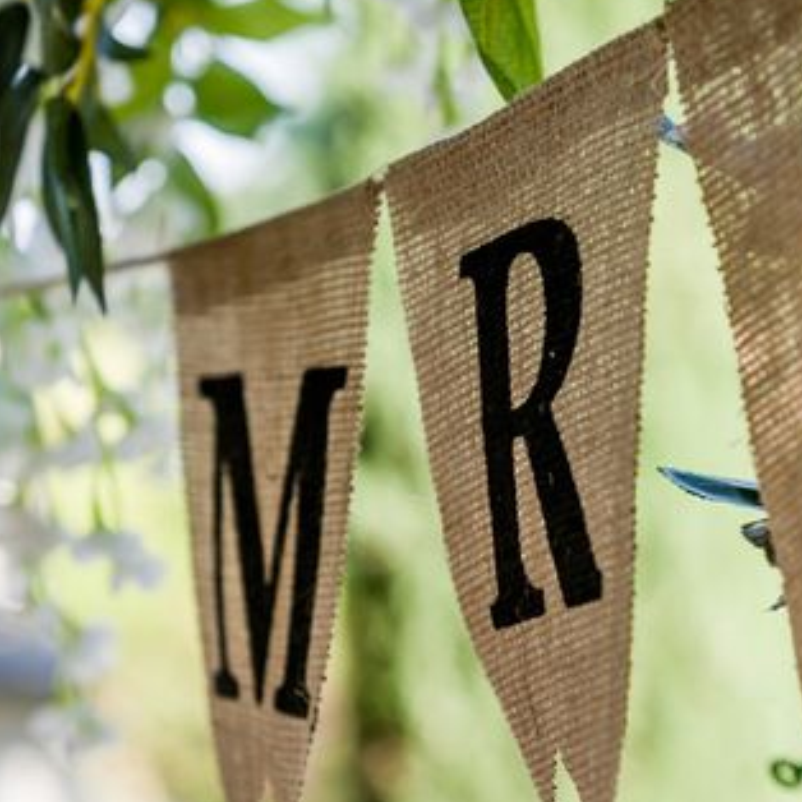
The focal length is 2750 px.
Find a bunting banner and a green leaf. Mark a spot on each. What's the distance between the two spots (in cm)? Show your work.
Bunting banner: at (540, 399), depth ≈ 57.8 cm
Green leaf: at (72, 197), depth ≈ 66.4 cm
Gap across the image ≈ 12.3 cm
Depth gap = 66.4 - 57.8 = 8.6 cm
Distance = √(gap across the image² + depth gap²) = √(12.3² + 8.6²) = 15.0 cm
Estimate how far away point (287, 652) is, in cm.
66.1
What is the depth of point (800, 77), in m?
0.514
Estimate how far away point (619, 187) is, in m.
0.561
